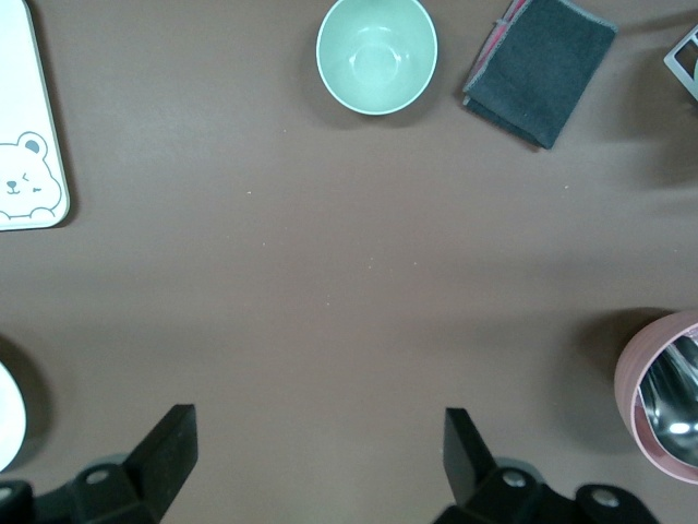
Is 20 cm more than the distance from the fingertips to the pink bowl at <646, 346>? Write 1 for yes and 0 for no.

0

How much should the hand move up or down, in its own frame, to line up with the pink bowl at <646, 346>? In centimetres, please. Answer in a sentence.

The up/down move of the end effector in its own frame that lines it up with the pink bowl at <646, 346> is 6.3 cm down.

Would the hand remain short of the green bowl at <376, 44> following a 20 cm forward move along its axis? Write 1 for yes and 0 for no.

1

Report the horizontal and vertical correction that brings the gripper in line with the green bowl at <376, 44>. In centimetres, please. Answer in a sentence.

Aiming the tool tip at the green bowl at <376, 44> without moving forward requires 4.1 cm right and 26.1 cm up.

